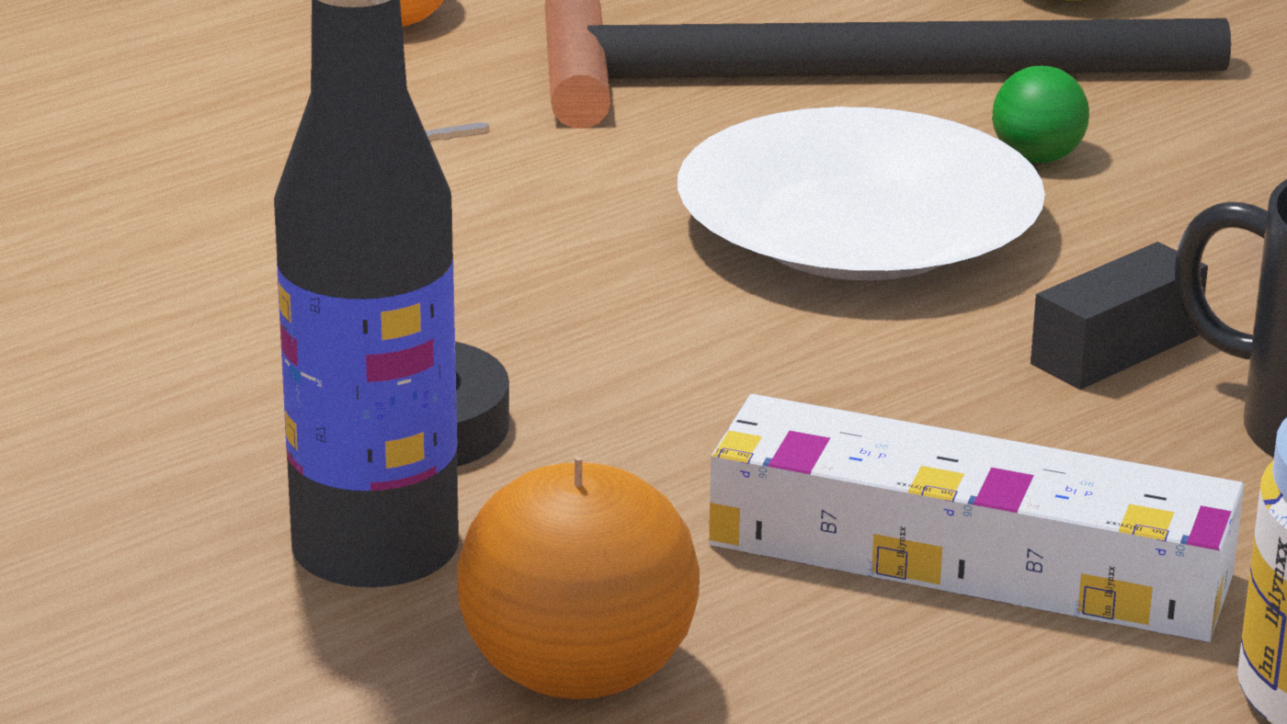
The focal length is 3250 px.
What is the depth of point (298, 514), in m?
1.14
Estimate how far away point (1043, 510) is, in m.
1.12
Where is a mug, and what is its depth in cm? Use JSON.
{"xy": [1269, 307], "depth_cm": 120.4}
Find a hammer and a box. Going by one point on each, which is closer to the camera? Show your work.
Hammer: at (855, 50), depth ~ 150.3 cm
Box: at (976, 515), depth ~ 112.2 cm
Depths: 112.2 < 150.3
Answer: box
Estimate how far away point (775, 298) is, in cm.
132.9
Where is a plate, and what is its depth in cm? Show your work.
Position in the image: (860, 190)
Opposite edges: (679, 193), (1043, 193)
Size in the image = 1043 - 679 = 364 px
True size ~ 15.3 cm
Distance from the camera = focal length * true size / size in the image = 3250 * 15.3 / 364 = 136.6 cm
